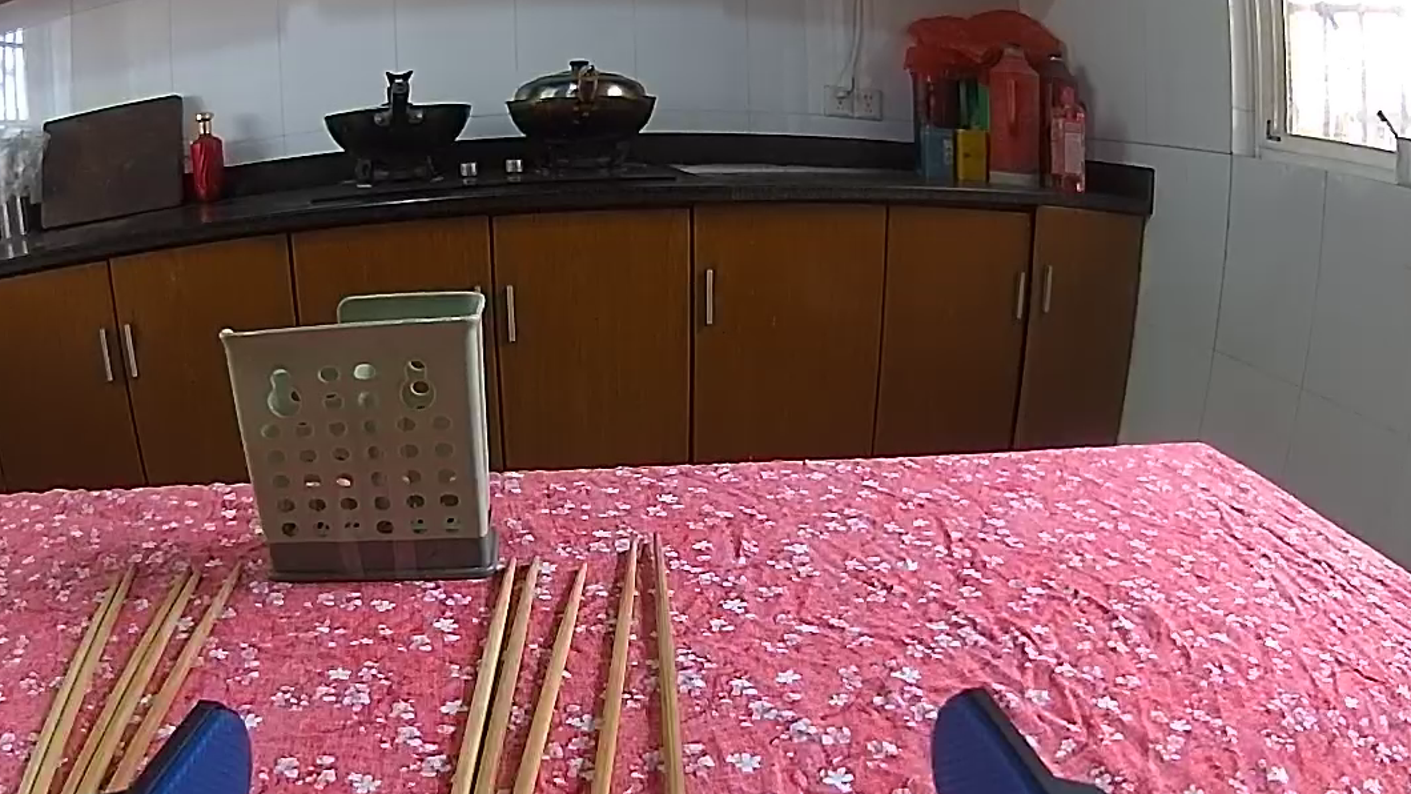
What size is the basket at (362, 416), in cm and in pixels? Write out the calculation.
Physical size ≈ 15.7 cm
Opposite edges: (351, 297), (366, 578)
Size in the image = √((366 - 351)² + (578 - 297)²) = 281 px
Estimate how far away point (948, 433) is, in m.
1.773
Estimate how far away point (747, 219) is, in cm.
153.2
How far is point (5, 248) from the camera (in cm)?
155.1
